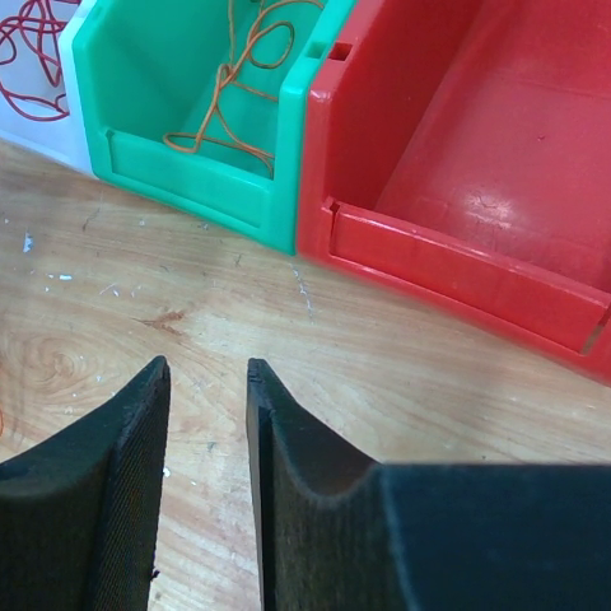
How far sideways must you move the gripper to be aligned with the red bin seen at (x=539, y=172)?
12.8 centimeters right.
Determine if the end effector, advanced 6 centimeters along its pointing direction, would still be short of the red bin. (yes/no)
Yes.
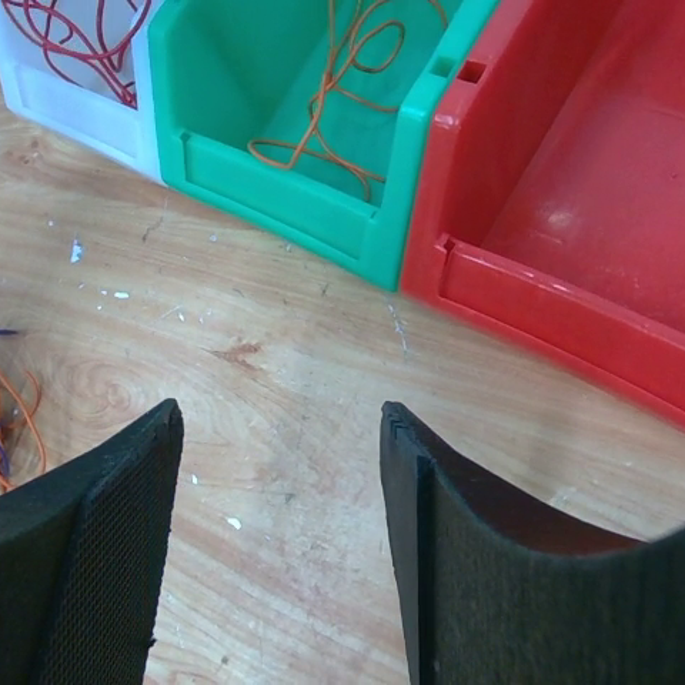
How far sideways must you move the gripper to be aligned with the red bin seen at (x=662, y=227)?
13.4 centimeters right.
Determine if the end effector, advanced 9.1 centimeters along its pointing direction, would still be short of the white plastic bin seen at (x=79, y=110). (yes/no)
Yes.
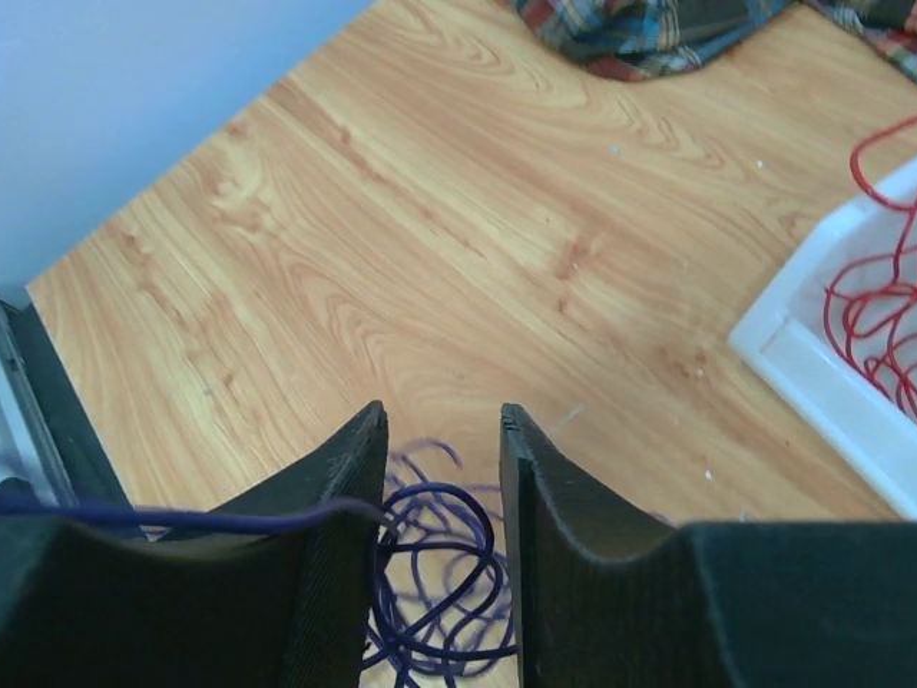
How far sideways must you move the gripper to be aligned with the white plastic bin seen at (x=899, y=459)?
16.5 centimeters right.
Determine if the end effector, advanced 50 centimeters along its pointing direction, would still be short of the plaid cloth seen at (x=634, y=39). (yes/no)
No.
